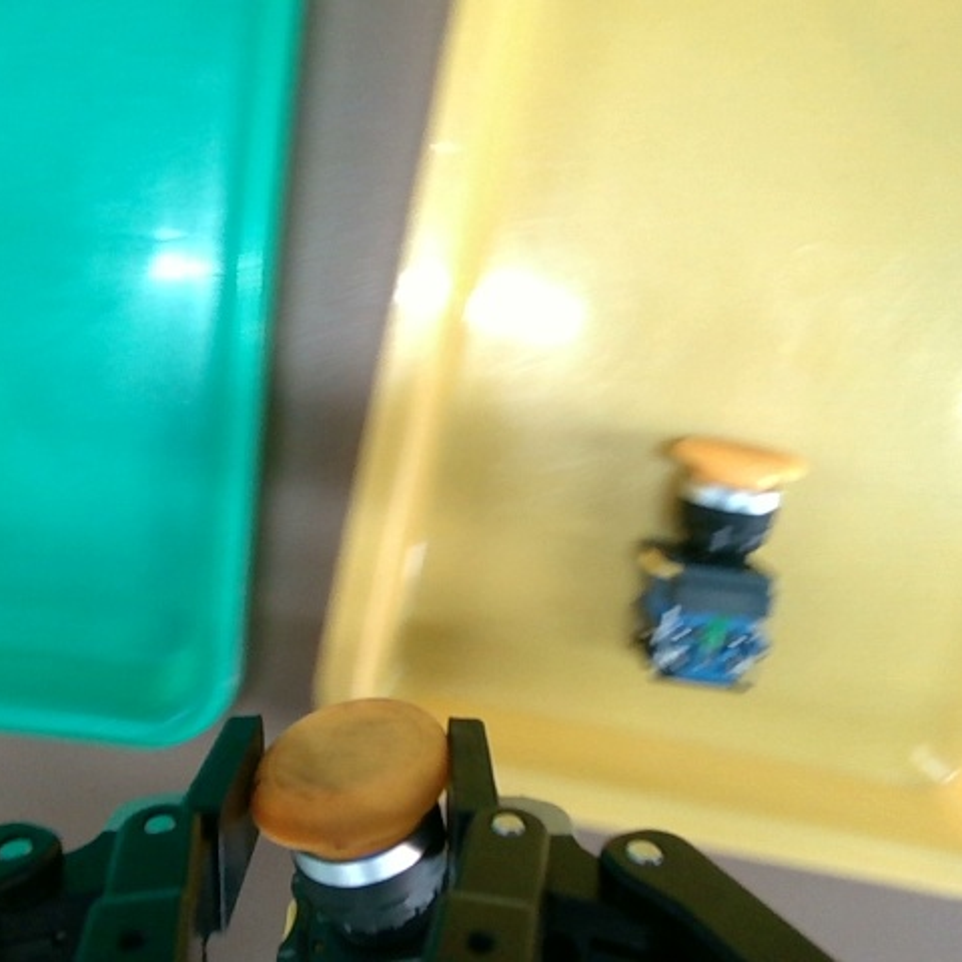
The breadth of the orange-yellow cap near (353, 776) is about 1.4 inches.
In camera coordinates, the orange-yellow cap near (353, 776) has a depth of 5.4 inches.
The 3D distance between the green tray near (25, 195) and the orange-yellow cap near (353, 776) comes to 8.6 inches.
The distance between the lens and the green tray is 9.9 inches.
